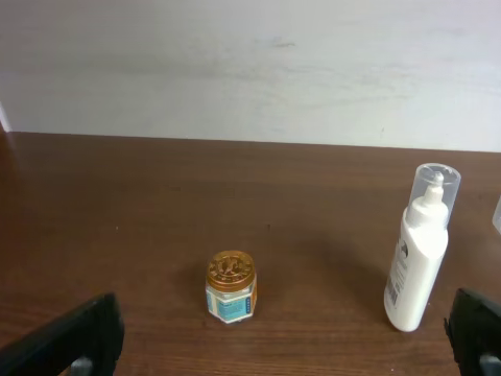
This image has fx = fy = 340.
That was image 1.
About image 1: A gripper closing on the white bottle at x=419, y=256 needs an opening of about 0.03 meters.
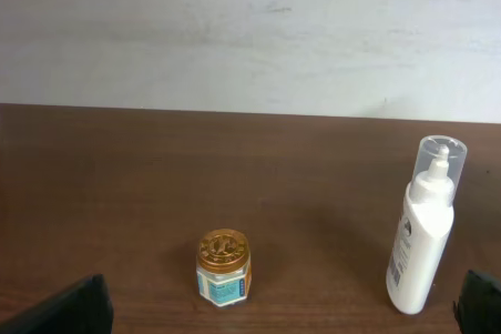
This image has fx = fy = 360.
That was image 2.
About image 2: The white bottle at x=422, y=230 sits 0.24 meters from the camera.
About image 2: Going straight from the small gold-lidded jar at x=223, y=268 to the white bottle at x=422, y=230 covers 0.14 meters.
